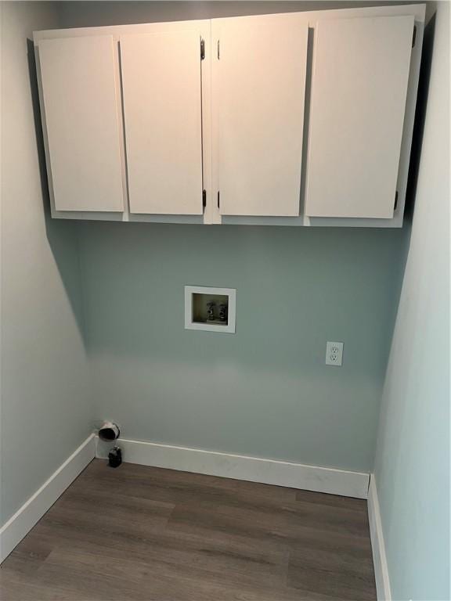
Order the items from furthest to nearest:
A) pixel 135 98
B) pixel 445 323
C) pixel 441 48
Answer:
pixel 135 98 > pixel 441 48 > pixel 445 323

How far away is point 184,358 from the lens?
2.16m

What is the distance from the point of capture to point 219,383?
2.15 metres

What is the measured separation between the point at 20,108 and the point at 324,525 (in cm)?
223

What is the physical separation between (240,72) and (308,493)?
1.95 meters

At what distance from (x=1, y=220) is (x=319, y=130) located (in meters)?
1.24

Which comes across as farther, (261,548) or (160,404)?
(160,404)

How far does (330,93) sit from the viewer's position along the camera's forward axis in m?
1.44

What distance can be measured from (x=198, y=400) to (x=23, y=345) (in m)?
0.90

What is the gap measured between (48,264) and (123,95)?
81 cm

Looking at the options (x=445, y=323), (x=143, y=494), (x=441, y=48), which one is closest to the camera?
(x=445, y=323)

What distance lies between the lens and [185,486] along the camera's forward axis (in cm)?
219

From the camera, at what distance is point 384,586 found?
148 cm

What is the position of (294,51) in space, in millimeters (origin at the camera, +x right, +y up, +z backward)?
(238, 858, -1432)

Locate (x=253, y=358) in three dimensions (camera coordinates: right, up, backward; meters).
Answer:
(0.14, -0.29, -2.07)

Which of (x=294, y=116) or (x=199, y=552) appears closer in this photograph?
(x=294, y=116)

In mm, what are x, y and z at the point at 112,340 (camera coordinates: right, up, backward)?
(-607, -216, -2234)

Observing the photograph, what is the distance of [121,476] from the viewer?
2250mm

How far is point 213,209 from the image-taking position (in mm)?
1658

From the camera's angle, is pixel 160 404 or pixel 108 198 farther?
pixel 160 404

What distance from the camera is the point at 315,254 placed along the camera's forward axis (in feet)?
6.17

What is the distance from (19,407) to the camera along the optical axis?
1.77m

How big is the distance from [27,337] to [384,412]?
161 centimetres
